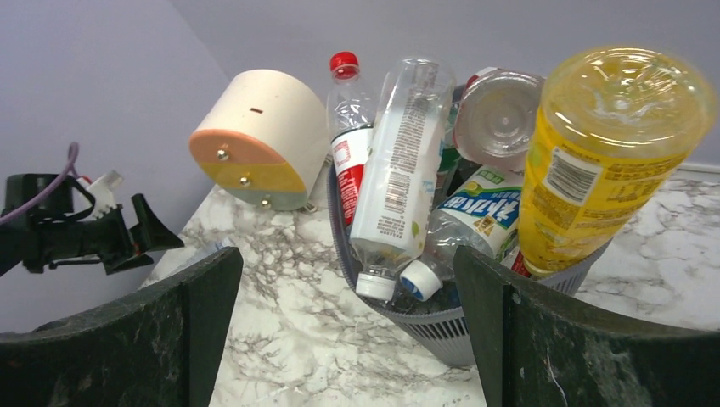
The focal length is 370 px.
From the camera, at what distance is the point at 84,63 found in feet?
2.304

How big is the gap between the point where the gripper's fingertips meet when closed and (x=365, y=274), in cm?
14.6

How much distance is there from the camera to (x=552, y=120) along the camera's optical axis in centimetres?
16.8

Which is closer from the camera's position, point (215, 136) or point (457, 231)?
point (457, 231)

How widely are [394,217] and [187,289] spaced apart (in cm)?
19.6

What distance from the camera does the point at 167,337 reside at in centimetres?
9.2

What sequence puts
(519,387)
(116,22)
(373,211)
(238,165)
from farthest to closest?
(116,22) > (238,165) > (373,211) > (519,387)

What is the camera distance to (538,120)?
18.0 centimetres

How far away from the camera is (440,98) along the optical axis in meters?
0.306

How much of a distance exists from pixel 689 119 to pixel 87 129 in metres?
0.902

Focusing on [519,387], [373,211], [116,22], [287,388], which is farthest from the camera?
[116,22]

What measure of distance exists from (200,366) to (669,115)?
0.659 feet

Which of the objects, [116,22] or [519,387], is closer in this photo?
[519,387]

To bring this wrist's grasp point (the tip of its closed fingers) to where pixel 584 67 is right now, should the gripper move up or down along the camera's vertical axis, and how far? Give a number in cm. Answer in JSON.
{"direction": "up", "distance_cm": 8.4}

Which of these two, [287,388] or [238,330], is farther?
[238,330]

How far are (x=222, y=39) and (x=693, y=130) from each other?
911mm

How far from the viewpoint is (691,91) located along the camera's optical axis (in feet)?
0.509

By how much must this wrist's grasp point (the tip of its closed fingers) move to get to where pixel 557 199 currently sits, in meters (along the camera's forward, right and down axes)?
(0.046, 0.111, -0.022)

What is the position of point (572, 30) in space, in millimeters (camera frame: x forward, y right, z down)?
(500, 289, -241)

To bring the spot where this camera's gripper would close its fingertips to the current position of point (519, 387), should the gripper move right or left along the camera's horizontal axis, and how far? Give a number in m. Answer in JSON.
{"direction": "right", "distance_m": 0.045}

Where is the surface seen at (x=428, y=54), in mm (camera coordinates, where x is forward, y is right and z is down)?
(634, 113, -262)

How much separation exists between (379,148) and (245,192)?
1.749ft

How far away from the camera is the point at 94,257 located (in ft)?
1.928

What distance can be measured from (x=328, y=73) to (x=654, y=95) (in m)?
0.698

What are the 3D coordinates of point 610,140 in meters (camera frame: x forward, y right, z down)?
(0.152, 0.103, -0.027)

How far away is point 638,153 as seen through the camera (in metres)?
0.148

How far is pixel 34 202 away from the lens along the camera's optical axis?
480 mm
